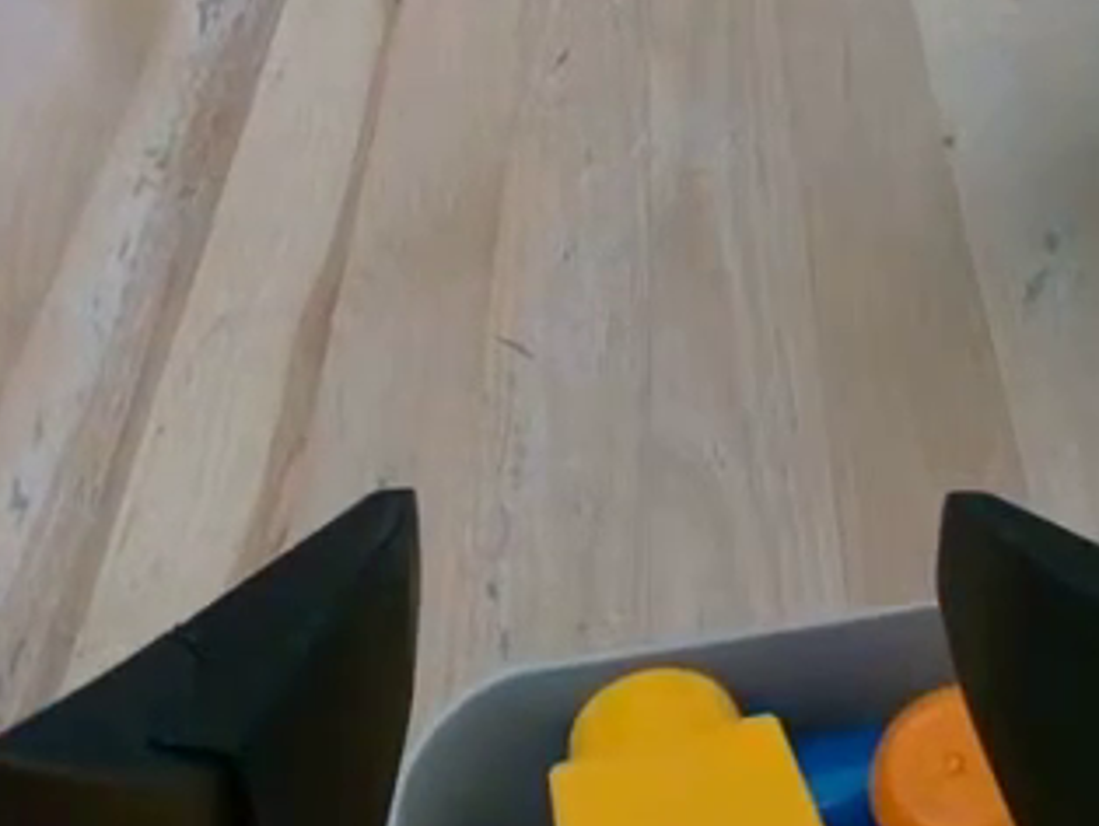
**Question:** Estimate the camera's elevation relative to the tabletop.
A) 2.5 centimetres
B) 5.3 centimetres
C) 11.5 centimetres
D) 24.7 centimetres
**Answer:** D) 24.7 centimetres

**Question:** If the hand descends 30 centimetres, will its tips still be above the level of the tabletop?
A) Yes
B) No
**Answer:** B) No

